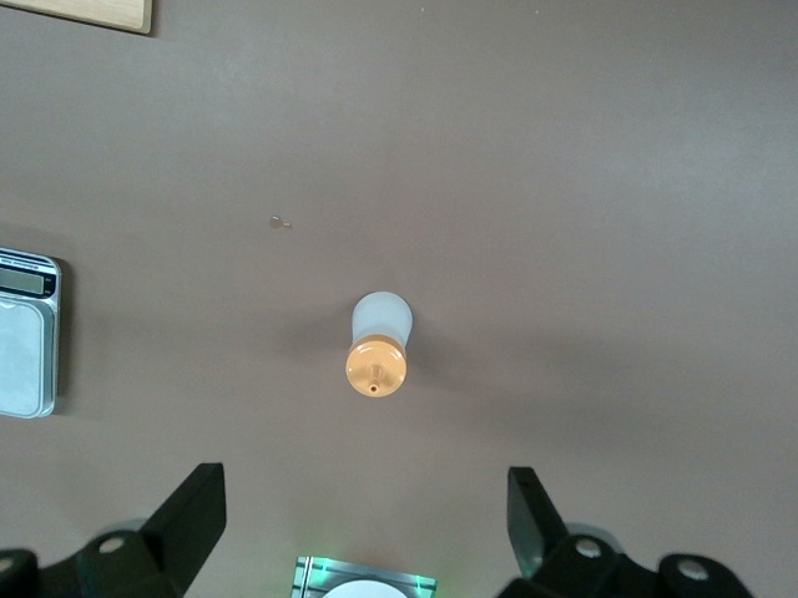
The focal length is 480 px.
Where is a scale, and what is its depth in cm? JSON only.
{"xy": [29, 274], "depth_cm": 55.1}
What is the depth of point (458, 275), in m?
0.565
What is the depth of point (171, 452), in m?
0.625
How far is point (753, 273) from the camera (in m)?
0.559
